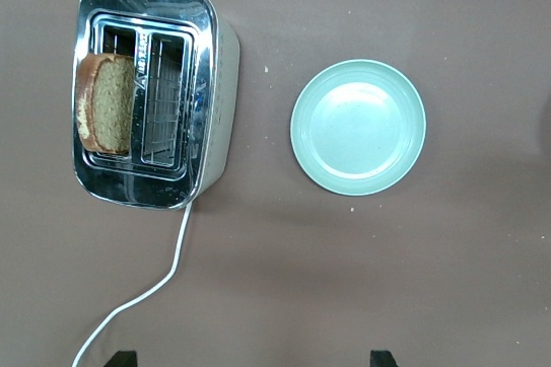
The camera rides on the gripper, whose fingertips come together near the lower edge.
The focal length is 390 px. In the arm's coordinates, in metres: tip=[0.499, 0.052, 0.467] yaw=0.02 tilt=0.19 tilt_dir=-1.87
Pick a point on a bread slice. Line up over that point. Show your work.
Bread slice: pixel (105, 74)
Going straight down, the gripper lands at: (291, 170)
Gap right in the picture ≈ -0.181 m
Gap up in the picture ≈ 0.136 m
Picture right, in the arm's axes = (cos(yaw), sin(yaw)) = (cos(0.02), sin(0.02)) = (1.000, 0.020)
Picture up, in the arm's axes = (-sin(yaw), cos(yaw)) = (-0.020, 1.000)
Move = gap right × picture right + gap up × picture up = -0.181 × (1.000, 0.020) + 0.136 × (-0.020, 1.000) = (-0.184, 0.132) m
Target = tip + move = (0.499, 0.052) + (-0.184, 0.132) = (0.315, 0.184) m
Length of the move = √((-0.184)² + 0.132²) = 0.226 m
Lined up to begin with (within 0.02 m)? 0.226 ≥ 0.02, so no
